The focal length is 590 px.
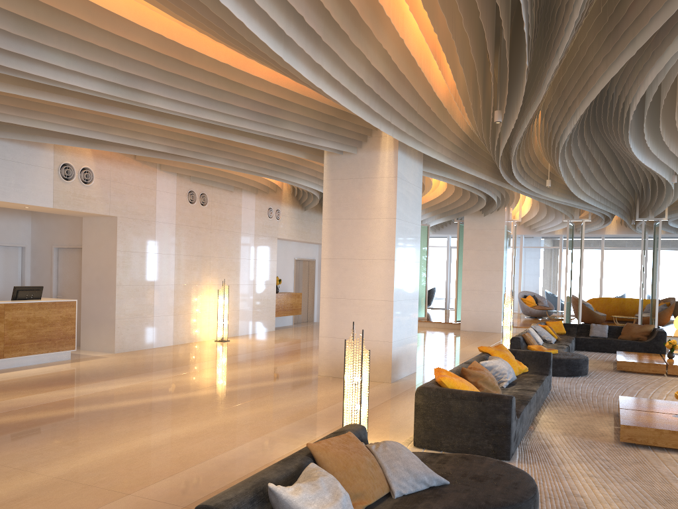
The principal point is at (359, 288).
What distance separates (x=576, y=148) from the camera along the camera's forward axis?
1003 centimetres

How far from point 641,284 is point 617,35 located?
13027 mm

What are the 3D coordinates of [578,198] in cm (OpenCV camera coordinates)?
(539, -221, 1446)

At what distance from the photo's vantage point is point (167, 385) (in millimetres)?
8267

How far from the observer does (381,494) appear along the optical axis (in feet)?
11.2

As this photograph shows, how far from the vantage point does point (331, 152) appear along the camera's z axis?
9.29 metres

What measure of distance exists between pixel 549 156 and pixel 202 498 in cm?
838

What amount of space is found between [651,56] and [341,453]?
4.54 metres

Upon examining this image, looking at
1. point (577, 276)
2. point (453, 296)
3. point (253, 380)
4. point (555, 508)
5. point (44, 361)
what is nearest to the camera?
point (555, 508)

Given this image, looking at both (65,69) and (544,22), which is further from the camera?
(65,69)

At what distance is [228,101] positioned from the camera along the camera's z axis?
7.12 meters

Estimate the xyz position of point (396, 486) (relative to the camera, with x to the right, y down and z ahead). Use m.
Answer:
(0.22, 1.19, 3.53)

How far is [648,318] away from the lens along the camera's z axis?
18.8 meters

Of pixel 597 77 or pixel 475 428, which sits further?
pixel 597 77

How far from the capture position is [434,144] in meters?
8.97

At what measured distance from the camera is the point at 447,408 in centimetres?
539

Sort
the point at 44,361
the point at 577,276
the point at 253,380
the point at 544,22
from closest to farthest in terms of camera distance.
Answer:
the point at 544,22 < the point at 253,380 < the point at 44,361 < the point at 577,276

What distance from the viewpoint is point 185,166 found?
40.4 ft

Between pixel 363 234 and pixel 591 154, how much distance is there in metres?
5.09

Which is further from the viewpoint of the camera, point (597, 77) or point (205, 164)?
point (205, 164)

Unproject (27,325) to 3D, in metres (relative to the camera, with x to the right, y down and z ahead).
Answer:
(-5.36, 0.59, 9.48)

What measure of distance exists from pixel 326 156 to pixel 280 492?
7.26 meters

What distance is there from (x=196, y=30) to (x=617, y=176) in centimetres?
997
